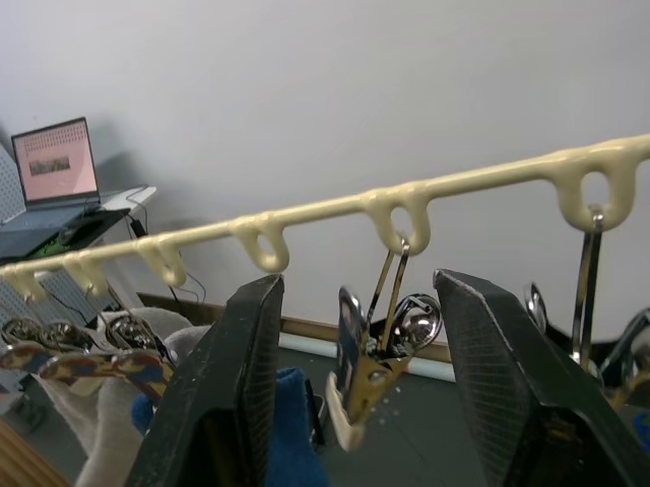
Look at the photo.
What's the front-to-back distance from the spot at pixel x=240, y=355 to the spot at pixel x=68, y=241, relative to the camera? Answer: 33.2in
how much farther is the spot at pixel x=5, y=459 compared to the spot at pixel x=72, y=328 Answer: 10.0in
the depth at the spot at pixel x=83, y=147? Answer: 42.1in
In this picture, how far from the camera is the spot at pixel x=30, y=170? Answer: 44.3in
